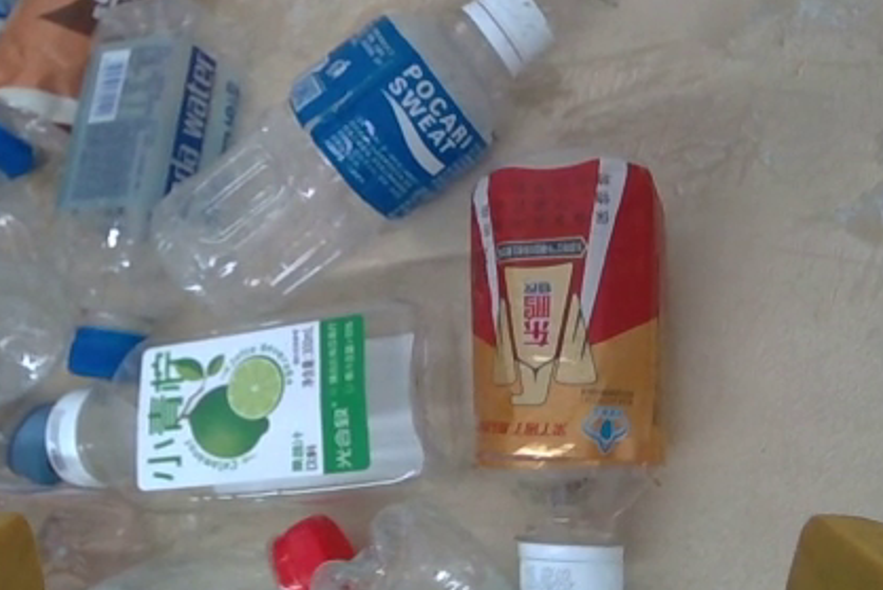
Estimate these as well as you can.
Tracing a straight line with your finger from the blue Pocari Sweat bottle at (381,130) toward the red-and-gold bottle at (565,311), do you move right or left? right
If the red-and-gold bottle at (565,311) were nudged slightly to the right in the image, would the gap between it and the lime-labelled bottle at (243,404) in the photo shrink? no
If a tape measure were stretched from the blue Pocari Sweat bottle at (381,130) to the lime-labelled bottle at (243,404), which way would it unroll in the image, right or left? left
